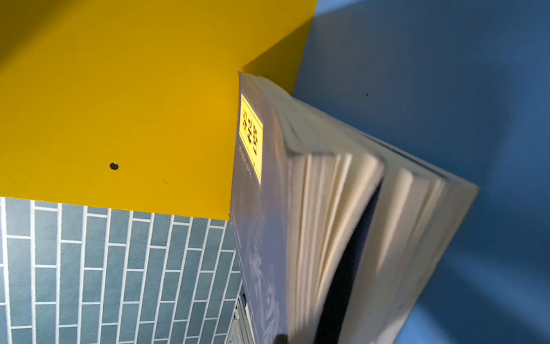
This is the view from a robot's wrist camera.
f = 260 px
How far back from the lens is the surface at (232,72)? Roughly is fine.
Roughly 9 in.

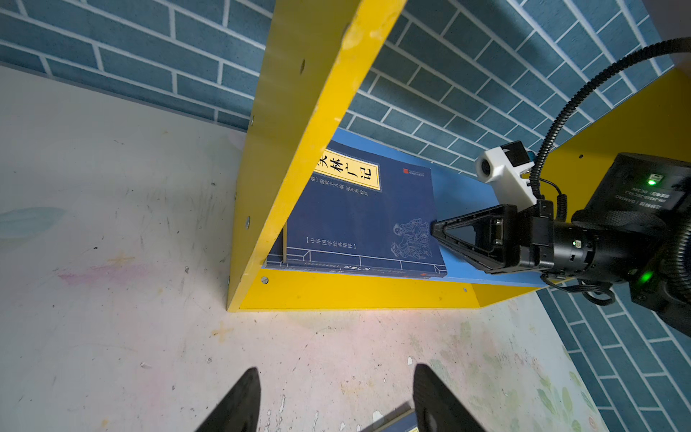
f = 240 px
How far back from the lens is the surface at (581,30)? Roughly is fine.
Roughly 17 in.

